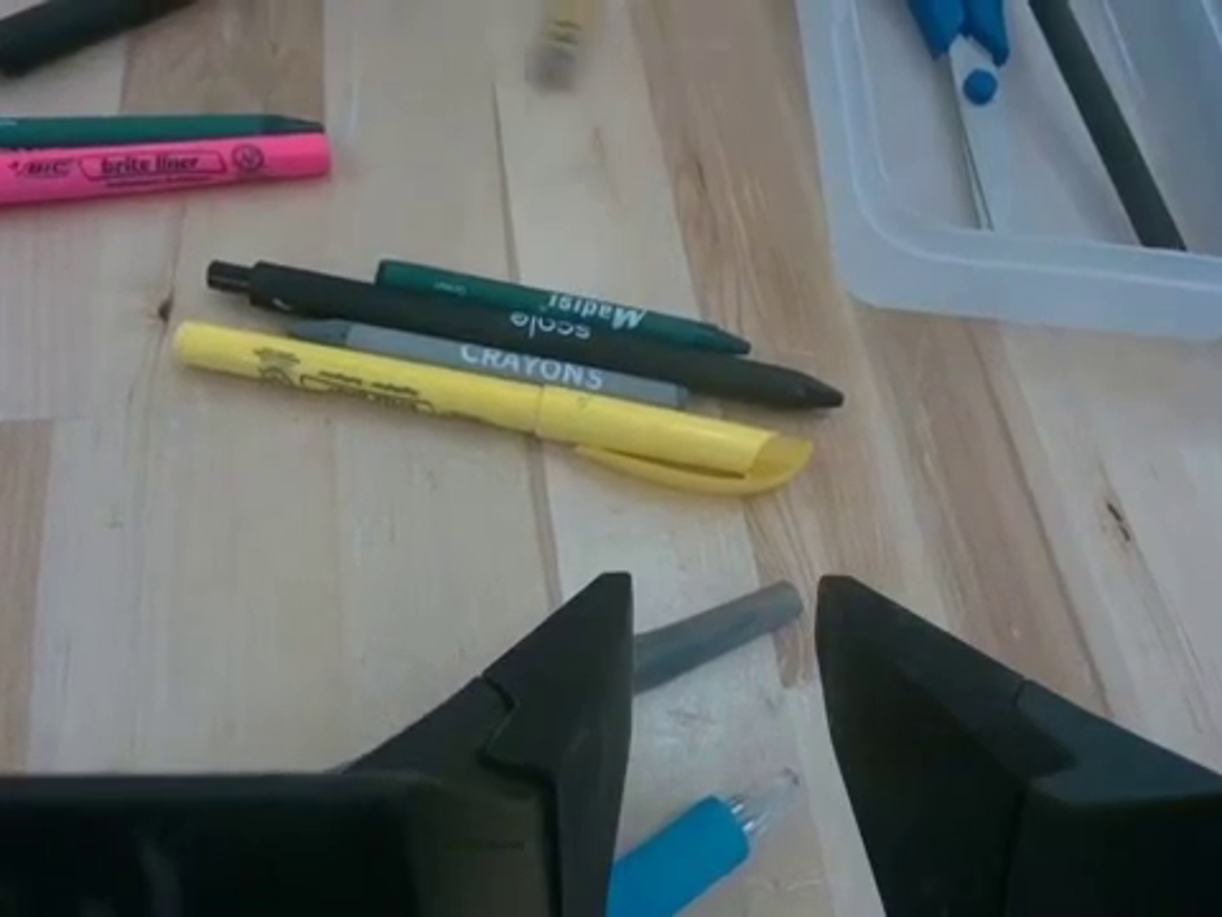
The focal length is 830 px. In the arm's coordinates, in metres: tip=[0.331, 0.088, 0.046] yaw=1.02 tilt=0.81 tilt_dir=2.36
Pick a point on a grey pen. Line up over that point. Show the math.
Grey pen: pixel (706, 635)
Going straight down, the gripper lands at: (631, 685)
Offset right in the image ≈ 0.015 m
Offset up in the image ≈ 0.009 m
Image right, in the arm's axes = (cos(yaw), sin(yaw)) = (cos(1.02), sin(1.02)) = (0.523, 0.852)
Image up, in the arm's axes = (-sin(yaw), cos(yaw)) = (-0.852, 0.523)
Move = offset right · image right + offset up · image up = 0.015 · (0.523, 0.852) + 0.009 · (-0.852, 0.523) = (0.000, 0.017) m
Target = tip + move = (0.331, 0.088) + (0.000, 0.017) = (0.331, 0.105) m
Distance to move = √(0.000² + 0.017²) = 0.017 m
Lined up before moving (within 0.02 m)? 0.017 < 0.02, so yes
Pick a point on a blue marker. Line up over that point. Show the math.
Blue marker: pixel (693, 846)
Going straight down, the gripper lands at: (631, 685)
Offset right in the image ≈ 0.010 m
Offset up in the image ≈ -0.030 m
Image right, in the arm's axes = (cos(yaw), sin(yaw)) = (cos(1.02), sin(1.02)) = (0.523, 0.852)
Image up, in the arm's axes = (-sin(yaw), cos(yaw)) = (-0.852, 0.523)
Move = offset right · image right + offset up · image up = 0.010 · (0.523, 0.852) + (-0.030) · (-0.852, 0.523) = (0.031, -0.007) m
Target = tip + move = (0.331, 0.088) + (0.031, -0.007) = (0.362, 0.081) m
Distance to move = √(0.031² + (-0.007)²) = 0.032 m
Lined up before moving (within 0.02 m)? 0.032 ≥ 0.02, so no
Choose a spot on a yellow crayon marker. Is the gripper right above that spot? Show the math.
Yellow crayon marker: pixel (490, 406)
Going straight down, the gripper lands at: (631, 685)
Offset right in the image ≈ -0.033 m
Offset up in the image ≈ 0.056 m
Image right, in the arm's axes = (cos(yaw), sin(yaw)) = (cos(1.02), sin(1.02)) = (0.523, 0.852)
Image up, in the arm's axes = (-sin(yaw), cos(yaw)) = (-0.852, 0.523)
Move = offset right · image right + offset up · image up = -0.033 · (0.523, 0.852) + 0.056 · (-0.852, 0.523) = (-0.065, 0.001) m
Target = tip + move = (0.331, 0.088) + (-0.065, 0.001) = (0.266, 0.089) m
Distance to move = √((-0.065)² + 0.001²) = 0.065 m
Lined up (within 0.02 m)? 0.065 ≥ 0.02, so no
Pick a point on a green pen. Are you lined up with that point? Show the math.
Green pen: pixel (558, 306)
Going straight down, the gripper lands at: (631, 685)
Offset right in the image ≈ -0.019 m
Offset up in the image ≈ 0.082 m
Image right, in the arm's axes = (cos(yaw), sin(yaw)) = (cos(1.02), sin(1.02)) = (0.523, 0.852)
Image up, in the arm's axes = (-sin(yaw), cos(yaw)) = (-0.852, 0.523)
Move = offset right · image right + offset up · image up = -0.019 · (0.523, 0.852) + 0.082 · (-0.852, 0.523) = (-0.080, 0.027) m
Target = tip + move = (0.331, 0.088) + (-0.080, 0.027) = (0.251, 0.115) m
Distance to move = √((-0.080)² + 0.027²) = 0.084 m
Lined up (within 0.02 m)? 0.084 ≥ 0.02, so no
